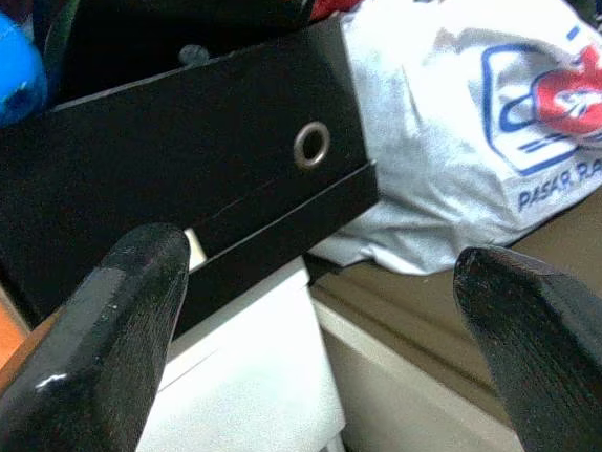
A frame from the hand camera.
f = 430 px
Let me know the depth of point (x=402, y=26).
31.9 centimeters.
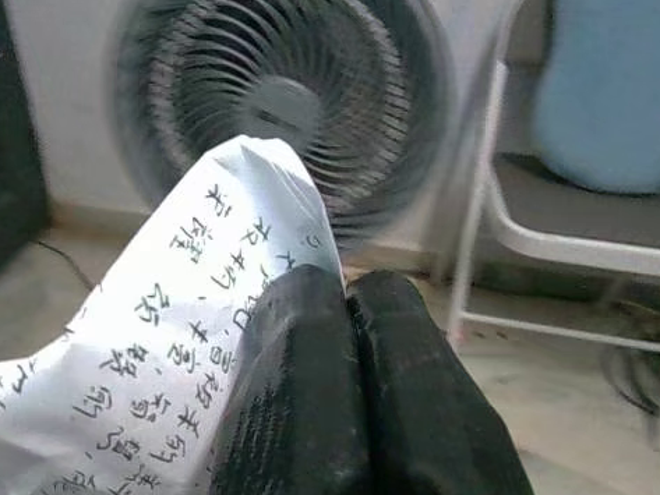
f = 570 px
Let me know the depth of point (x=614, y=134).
93.7 centimeters.
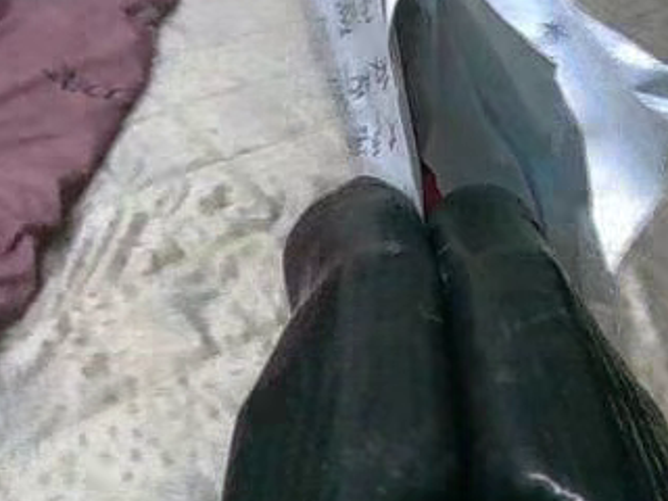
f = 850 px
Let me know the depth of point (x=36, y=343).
56.6 centimeters.
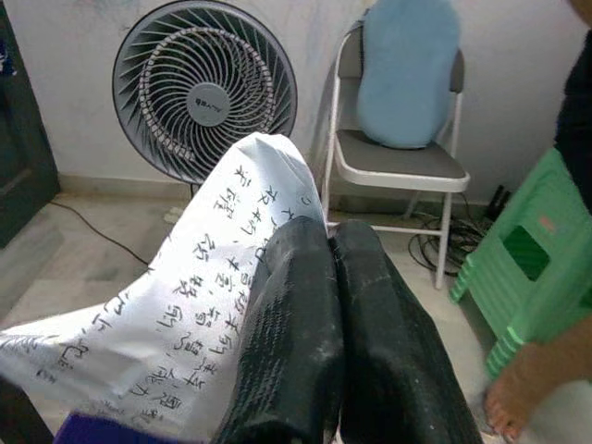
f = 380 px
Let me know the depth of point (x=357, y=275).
6.8 centimeters.
